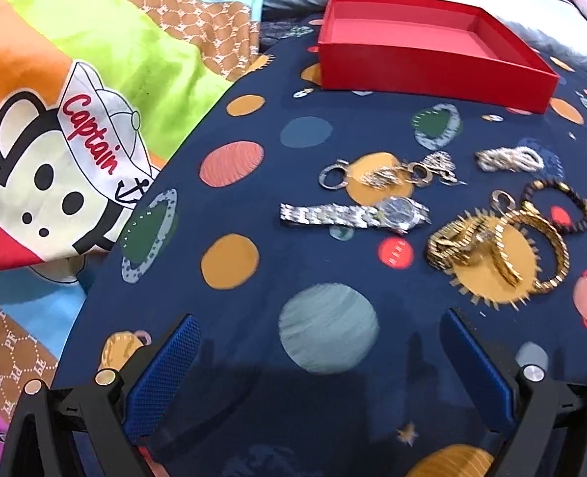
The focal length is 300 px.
- range the surface at x=431, y=410 to the surface at x=537, y=177: 19 cm.
- range the surface at x=346, y=185 to the surface at x=488, y=116: 16 cm.
- range the surface at x=248, y=406 to the surface at x=517, y=138: 28 cm.
- distance camera to the surface at x=488, y=116: 21 cm.
